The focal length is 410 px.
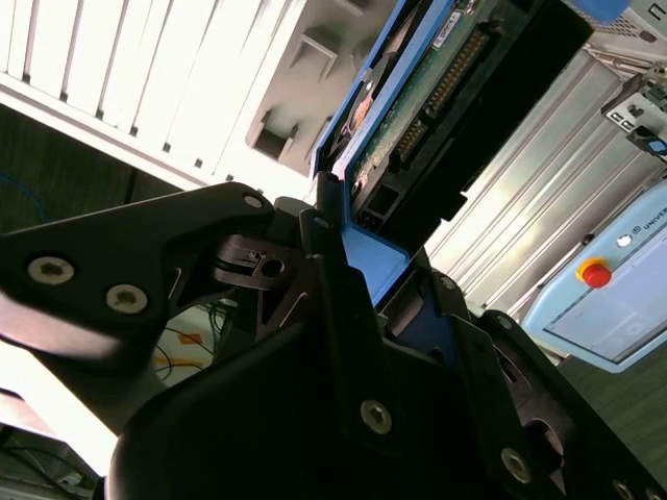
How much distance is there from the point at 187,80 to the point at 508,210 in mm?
408

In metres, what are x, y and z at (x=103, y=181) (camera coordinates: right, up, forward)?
(-0.769, 0.221, 1.375)

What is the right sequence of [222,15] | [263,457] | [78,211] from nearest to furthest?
[263,457] < [222,15] < [78,211]

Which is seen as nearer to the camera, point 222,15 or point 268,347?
point 268,347

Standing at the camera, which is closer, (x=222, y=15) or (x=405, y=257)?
(x=405, y=257)

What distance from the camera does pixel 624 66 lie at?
368 millimetres

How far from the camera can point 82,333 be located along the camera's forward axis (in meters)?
0.066

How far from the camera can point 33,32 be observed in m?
0.423

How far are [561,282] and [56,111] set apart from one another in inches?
25.16

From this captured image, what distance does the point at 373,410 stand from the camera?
70 mm

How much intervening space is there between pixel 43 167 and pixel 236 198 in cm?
157.7

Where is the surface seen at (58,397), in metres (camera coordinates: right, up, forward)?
(-0.046, -0.025, 0.068)

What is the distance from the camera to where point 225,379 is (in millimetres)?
69

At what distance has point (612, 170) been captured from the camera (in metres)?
0.485

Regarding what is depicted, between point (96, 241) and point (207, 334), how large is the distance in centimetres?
156.8

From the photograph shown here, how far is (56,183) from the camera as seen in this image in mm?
1384

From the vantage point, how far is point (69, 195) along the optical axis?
140.6 cm
